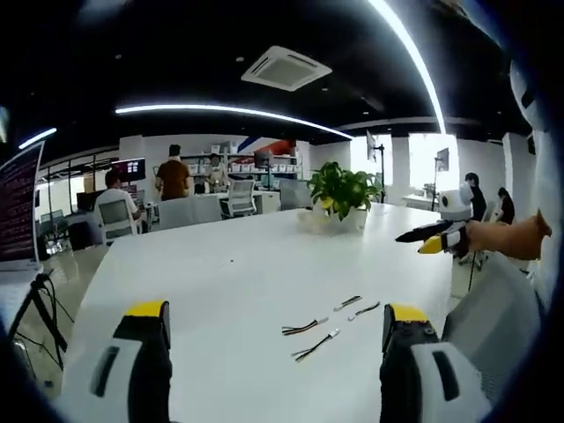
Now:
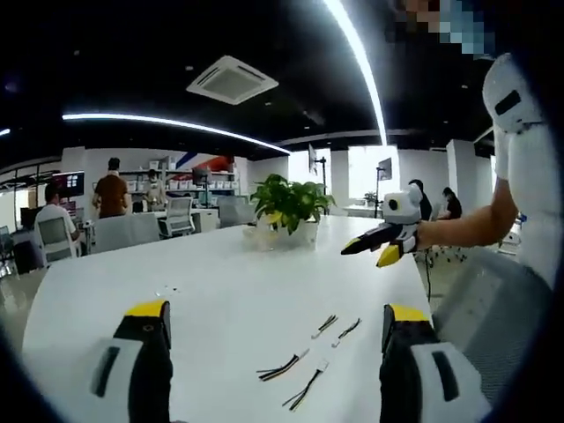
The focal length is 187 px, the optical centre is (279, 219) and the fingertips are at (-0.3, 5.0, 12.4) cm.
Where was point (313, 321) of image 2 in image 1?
[338, 296]
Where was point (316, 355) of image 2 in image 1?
[332, 324]
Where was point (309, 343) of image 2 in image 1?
[329, 313]
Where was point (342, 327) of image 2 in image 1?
[362, 306]
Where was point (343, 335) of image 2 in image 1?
[360, 312]
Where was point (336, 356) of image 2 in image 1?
[349, 327]
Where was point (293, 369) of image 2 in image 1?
[310, 330]
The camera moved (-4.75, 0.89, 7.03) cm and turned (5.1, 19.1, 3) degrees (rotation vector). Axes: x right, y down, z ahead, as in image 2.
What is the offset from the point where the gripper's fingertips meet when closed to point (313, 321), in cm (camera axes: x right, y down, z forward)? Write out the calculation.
Same point in image 1: (338, 296)
Lens distortion: too large to triangulate
Depth ≈ 31.8 cm
Right of the camera ≈ 6.5 cm
Down from the camera ≈ 19.7 cm
Offset = (right, down, depth) - fingertips = (6.5, 19.7, 31.8) - (-0.3, 5.0, 12.4) = (6.8, 14.7, 19.4) cm
Is that point where the fingertips would close? no
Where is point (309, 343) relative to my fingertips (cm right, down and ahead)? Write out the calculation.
Same point in image 1: (329, 313)
Lens distortion: too large to triangulate
Depth ≈ 25.6 cm
Right of the camera ≈ 4.9 cm
Down from the camera ≈ 20.5 cm
Offset = (right, down, depth) - fingertips = (4.9, 20.5, 25.6) - (-0.3, 5.0, 12.4) = (5.2, 15.5, 13.2) cm
Is that point where the fingertips would close? no
